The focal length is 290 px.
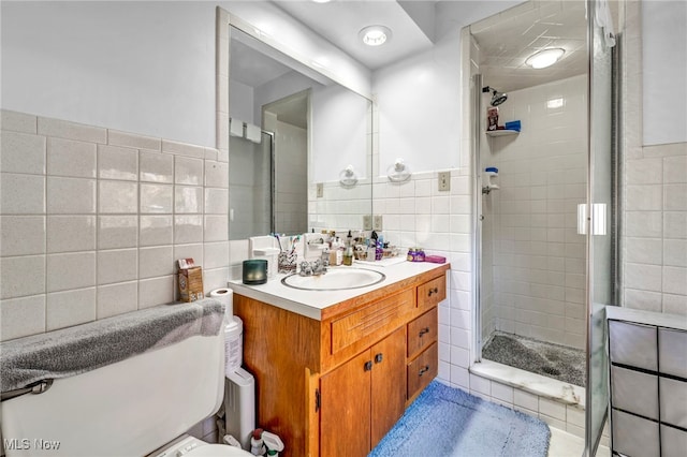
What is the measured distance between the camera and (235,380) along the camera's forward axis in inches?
43.6

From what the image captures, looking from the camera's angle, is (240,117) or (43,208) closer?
(43,208)

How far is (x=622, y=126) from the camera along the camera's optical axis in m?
1.35

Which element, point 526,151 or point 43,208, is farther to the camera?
point 526,151

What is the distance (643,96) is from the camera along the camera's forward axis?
1.30 metres

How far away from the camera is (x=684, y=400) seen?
1.03 m

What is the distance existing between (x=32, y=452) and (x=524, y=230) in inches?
114

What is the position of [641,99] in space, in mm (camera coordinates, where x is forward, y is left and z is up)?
(1306, -1355, 589)

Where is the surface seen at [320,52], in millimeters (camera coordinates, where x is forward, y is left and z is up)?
(1692, 136, 1041)

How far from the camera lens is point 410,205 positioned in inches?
74.2

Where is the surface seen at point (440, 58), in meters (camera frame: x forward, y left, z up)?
(1.76, -0.60, 1.04)

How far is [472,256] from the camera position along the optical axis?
168 cm

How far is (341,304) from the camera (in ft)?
3.14

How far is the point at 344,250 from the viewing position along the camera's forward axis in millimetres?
1735

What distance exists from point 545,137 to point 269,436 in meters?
2.71

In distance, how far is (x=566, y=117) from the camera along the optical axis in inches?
87.5

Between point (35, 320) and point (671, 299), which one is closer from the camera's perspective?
point (35, 320)

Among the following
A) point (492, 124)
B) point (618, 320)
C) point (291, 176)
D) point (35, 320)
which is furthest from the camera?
point (492, 124)

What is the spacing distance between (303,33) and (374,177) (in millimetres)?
963

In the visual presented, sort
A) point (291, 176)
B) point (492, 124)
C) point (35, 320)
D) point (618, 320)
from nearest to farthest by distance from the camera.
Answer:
point (35, 320)
point (618, 320)
point (291, 176)
point (492, 124)

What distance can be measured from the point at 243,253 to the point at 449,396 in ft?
4.66

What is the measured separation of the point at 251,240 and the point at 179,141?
502mm

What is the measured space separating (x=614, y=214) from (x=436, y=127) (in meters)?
1.00
